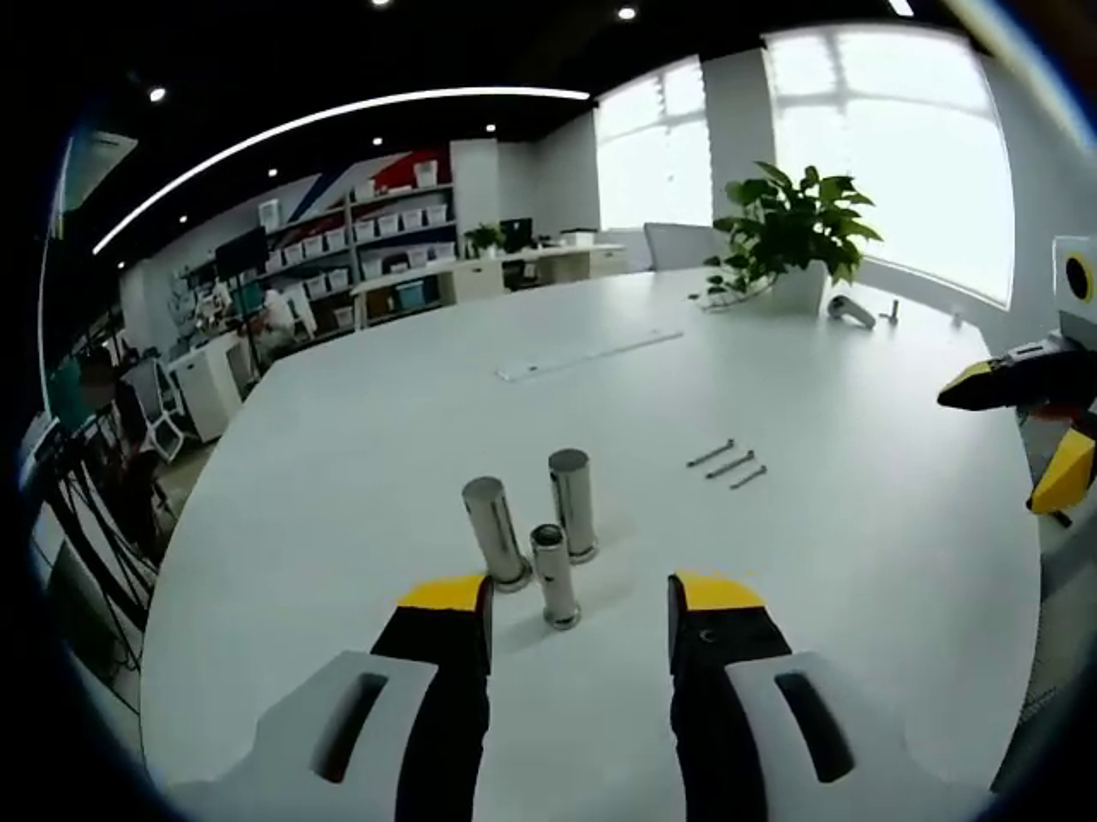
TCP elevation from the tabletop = 5.9 cm
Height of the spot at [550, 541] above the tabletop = 6.2 cm
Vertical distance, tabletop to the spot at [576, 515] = 3.6 cm
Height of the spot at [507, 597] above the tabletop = 0.0 cm
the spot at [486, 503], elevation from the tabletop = 6.2 cm
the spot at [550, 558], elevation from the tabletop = 5.5 cm
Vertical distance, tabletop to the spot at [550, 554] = 5.8 cm
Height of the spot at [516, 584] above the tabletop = 0.0 cm
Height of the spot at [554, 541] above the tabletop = 6.1 cm
